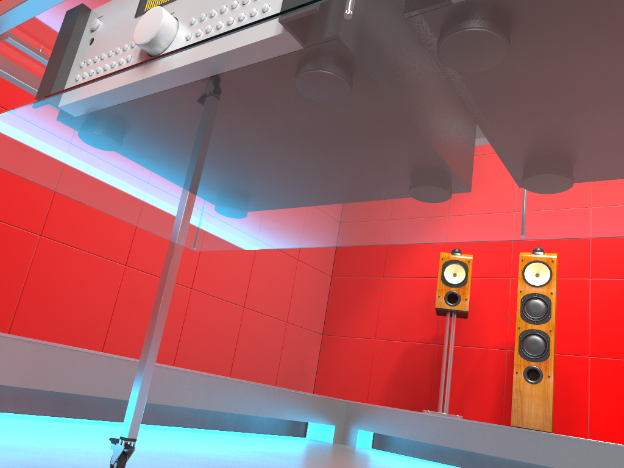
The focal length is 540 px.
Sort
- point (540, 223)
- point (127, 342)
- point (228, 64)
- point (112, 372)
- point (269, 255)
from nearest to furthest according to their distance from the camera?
point (228, 64), point (540, 223), point (112, 372), point (127, 342), point (269, 255)

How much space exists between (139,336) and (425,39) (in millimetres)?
2925

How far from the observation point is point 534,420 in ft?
9.51

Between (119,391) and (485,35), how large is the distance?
77.3 inches

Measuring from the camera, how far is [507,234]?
2.54 ft

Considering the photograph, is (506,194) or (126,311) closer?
(506,194)

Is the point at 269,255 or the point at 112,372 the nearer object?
the point at 112,372

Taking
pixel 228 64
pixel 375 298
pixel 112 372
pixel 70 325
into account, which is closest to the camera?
pixel 228 64

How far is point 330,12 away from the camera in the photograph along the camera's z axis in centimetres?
40

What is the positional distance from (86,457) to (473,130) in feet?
3.84

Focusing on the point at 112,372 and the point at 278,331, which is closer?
the point at 112,372

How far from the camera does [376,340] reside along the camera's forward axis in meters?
4.20

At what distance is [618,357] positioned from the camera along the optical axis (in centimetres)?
325

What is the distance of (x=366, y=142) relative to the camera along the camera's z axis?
58 cm

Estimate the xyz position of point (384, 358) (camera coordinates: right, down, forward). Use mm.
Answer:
(554, 943, 4111)

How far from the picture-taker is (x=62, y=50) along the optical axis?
2.22 feet

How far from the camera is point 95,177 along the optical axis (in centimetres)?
83

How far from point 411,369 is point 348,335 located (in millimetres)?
617

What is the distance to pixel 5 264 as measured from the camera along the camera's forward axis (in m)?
2.46

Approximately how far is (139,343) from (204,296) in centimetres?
54

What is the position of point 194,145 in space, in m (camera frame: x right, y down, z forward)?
(-0.14, -0.11, 0.66)

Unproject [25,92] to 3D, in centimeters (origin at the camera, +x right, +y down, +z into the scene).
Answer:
(-136, -67, 257)

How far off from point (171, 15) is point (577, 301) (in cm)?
353
